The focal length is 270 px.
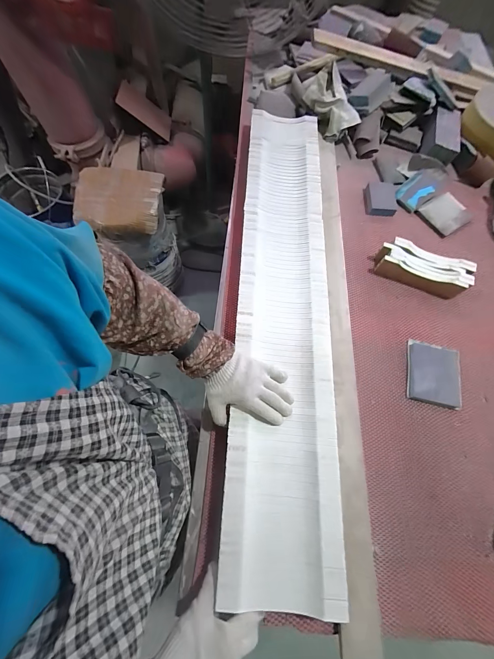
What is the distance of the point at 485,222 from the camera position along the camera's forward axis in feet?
2.360

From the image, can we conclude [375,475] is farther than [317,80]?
No

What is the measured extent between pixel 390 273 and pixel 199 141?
120.1 centimetres

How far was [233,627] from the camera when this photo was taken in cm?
37.2

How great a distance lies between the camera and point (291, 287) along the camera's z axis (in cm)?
58.9

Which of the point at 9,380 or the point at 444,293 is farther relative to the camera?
the point at 444,293

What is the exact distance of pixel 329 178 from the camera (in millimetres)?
744

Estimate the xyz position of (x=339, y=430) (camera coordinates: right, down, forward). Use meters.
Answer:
(0.178, 0.195, 0.519)

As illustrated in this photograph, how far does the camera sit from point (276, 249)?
61.6 centimetres

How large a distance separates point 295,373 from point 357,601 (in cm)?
35.7

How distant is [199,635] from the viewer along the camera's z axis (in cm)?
35.9

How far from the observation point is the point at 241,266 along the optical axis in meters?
0.595

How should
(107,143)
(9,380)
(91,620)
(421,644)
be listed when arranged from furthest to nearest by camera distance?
(421,644) > (107,143) > (91,620) > (9,380)

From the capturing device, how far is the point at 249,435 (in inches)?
18.71

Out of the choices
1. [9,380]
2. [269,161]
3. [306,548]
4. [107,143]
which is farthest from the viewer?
[107,143]

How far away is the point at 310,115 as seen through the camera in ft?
2.590

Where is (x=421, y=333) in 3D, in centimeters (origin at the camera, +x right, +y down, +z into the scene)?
(39.7, 0.8, 61.1)

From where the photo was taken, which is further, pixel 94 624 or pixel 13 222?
pixel 94 624

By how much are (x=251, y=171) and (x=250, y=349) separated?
19.00 inches

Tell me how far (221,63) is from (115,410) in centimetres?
184.3

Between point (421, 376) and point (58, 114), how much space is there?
151.9cm

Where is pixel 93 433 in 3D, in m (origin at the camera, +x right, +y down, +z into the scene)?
(-0.126, 0.086, 0.221)

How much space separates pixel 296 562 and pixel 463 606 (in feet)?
0.948
